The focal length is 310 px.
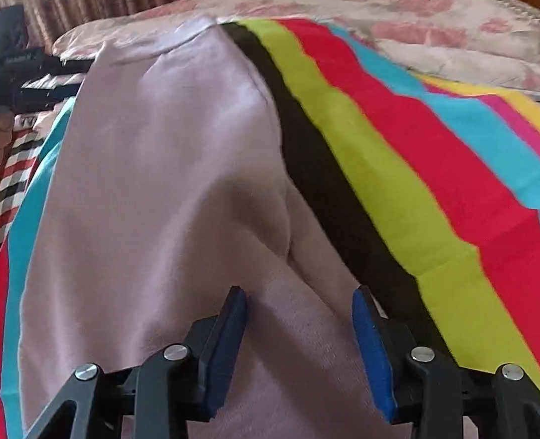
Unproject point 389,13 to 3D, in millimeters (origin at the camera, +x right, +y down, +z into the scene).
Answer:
(390, -708, 823)

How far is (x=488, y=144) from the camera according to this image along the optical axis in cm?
20.2

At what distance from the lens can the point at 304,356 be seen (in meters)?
0.115

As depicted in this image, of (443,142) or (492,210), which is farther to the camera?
(443,142)

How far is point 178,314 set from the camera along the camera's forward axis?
5.03 inches

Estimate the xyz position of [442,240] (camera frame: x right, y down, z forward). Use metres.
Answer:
(0.099, 0.012, 0.159)

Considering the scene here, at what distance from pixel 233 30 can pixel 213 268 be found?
0.339 meters

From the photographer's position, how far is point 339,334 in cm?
11.9

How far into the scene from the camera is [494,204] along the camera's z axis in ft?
0.549

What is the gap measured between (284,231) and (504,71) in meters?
0.805

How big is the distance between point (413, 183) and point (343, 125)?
71 millimetres

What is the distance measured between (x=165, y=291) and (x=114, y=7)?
6.476 feet

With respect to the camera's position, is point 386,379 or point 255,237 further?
point 255,237

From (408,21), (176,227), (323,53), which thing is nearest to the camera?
(176,227)

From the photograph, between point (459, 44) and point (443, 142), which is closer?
point (443, 142)

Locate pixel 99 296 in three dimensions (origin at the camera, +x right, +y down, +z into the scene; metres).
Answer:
(-0.095, 0.041, 0.148)

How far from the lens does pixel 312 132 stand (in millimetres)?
220

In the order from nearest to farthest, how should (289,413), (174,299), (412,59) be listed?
(289,413) → (174,299) → (412,59)

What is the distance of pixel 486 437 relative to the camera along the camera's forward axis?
0.048 metres

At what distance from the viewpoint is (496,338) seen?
0.120 meters

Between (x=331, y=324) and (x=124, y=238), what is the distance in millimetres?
122

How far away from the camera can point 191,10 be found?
1003mm

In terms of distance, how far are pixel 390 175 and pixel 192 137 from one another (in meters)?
0.134
